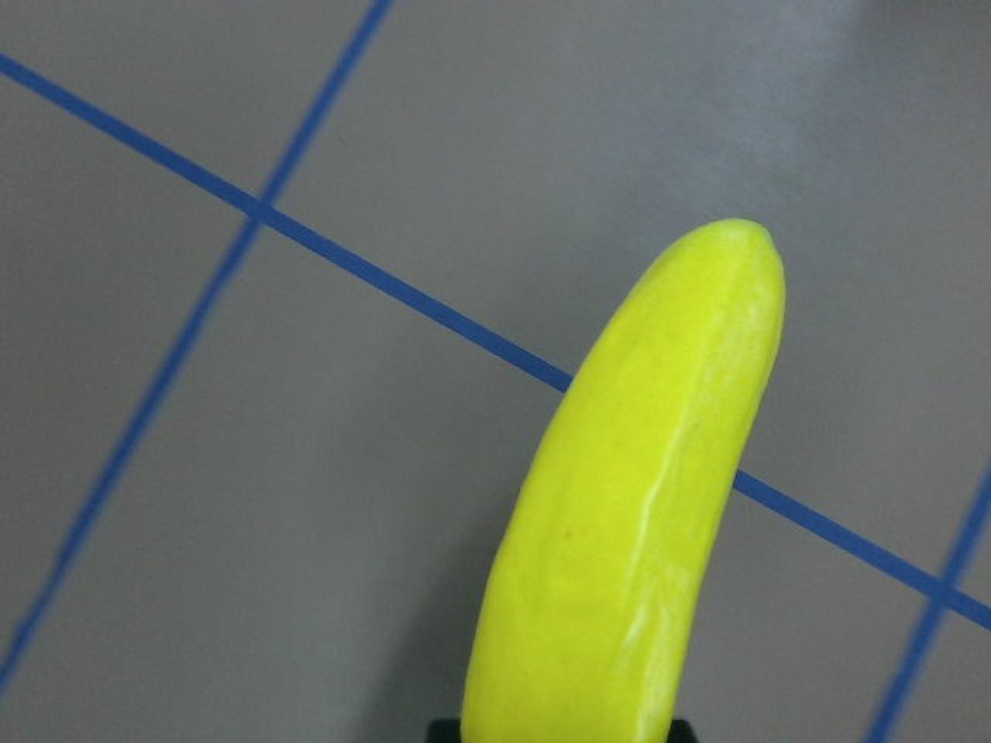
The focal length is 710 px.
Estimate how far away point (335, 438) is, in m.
0.380
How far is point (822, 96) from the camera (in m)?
0.393
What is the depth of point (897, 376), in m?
0.378
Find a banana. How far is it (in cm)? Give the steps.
Position in the image: (600, 564)
Edges: (535, 461), (720, 514)
Span in pixels = √((720 - 535)² + (514 - 461)²) = 192 px
Physical span ≈ 4.2 cm
Depth = focal length × physical span / span in pixels = 710 × 4.2 / 192 = 15.5 cm
